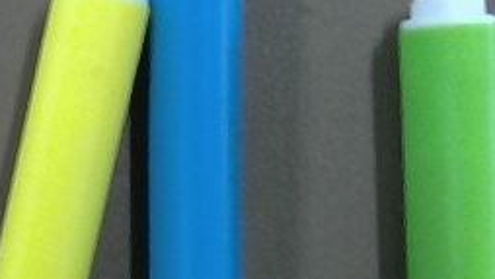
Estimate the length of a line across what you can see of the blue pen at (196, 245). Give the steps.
Physical size ≈ 1.3 cm
Edges: (152, 246), (239, 245)
Apparent size = √((239 - 152)² + (246 - 245)²) = 87 px
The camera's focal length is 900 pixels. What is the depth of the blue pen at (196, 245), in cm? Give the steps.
Depth = focal length × physical size / apparent size = 900 × 1.3 / 87 = 13.4 cm
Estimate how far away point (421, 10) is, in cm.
14.0
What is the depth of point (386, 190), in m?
0.150
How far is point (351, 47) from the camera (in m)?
0.150
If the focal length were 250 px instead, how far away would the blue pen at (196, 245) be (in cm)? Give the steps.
Depth = focal length × physical size / apparent size = 250 × 1.3 / 87 = 3.7 cm
